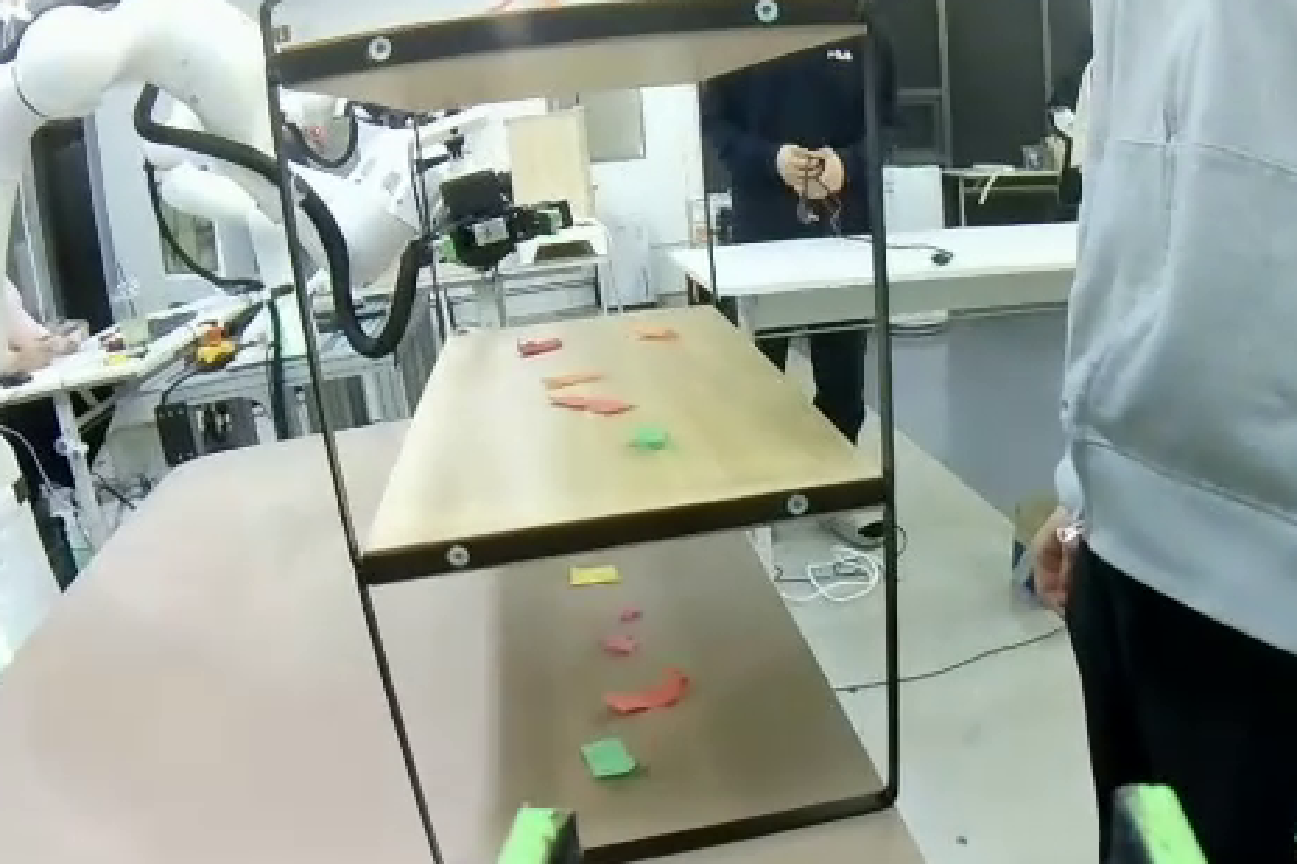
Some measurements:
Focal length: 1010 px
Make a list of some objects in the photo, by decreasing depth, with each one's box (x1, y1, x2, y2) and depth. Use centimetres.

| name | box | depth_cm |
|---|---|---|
| white table | [942, 165, 1062, 226] | 552.8 |
| white table | [168, 333, 411, 439] | 214.4 |
| white table | [660, 221, 1076, 333] | 192.2 |
| red paper piece | [604, 668, 690, 716] | 55.4 |
| green paper piece | [581, 738, 640, 780] | 48.8 |

